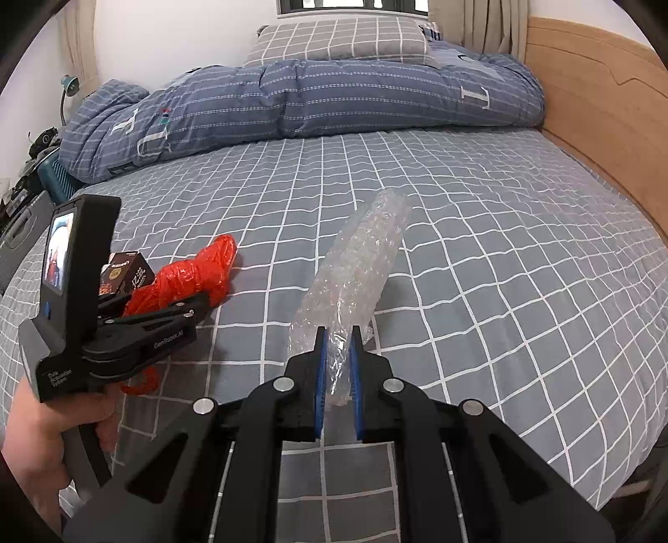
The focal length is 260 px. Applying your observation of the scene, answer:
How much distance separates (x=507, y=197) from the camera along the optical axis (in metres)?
0.364

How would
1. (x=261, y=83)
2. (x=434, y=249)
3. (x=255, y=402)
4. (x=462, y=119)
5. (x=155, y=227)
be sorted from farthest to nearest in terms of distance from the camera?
(x=462, y=119) > (x=261, y=83) > (x=155, y=227) > (x=434, y=249) > (x=255, y=402)

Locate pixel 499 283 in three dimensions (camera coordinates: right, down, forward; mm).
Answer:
(171, 12, 237)

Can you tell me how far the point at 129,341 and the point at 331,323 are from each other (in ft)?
0.376

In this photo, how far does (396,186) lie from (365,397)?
37.9cm

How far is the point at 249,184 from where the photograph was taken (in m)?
0.438

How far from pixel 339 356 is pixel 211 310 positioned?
0.555 ft

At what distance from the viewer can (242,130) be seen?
22.45 inches

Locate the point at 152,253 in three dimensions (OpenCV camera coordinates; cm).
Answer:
(-27.5, -2.7, 30.4)

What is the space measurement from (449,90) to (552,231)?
515 mm

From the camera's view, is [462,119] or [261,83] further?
[462,119]

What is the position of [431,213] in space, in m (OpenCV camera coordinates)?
(0.124, -0.079, 0.328)

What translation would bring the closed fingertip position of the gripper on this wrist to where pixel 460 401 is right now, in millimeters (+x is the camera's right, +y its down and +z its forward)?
(93, 64, 38)

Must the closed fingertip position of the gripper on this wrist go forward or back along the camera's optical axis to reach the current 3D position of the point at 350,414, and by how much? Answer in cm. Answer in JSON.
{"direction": "forward", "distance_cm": 3.8}

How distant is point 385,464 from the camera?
0.140 meters

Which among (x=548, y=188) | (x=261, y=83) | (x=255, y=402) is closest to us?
(x=255, y=402)

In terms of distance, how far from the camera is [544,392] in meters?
0.151

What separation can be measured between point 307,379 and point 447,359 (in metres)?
0.157

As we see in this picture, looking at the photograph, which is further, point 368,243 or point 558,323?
point 558,323

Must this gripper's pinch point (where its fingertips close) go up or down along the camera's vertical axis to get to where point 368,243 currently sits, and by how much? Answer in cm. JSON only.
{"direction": "up", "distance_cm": 5.2}

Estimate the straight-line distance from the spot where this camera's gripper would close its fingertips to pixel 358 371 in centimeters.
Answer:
4.9

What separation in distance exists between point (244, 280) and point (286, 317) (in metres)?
0.068

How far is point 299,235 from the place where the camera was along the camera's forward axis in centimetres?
31.1

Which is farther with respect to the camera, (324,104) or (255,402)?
(324,104)

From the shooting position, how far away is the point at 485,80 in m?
0.546

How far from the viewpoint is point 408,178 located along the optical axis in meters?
0.412

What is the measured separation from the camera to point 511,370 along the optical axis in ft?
0.574
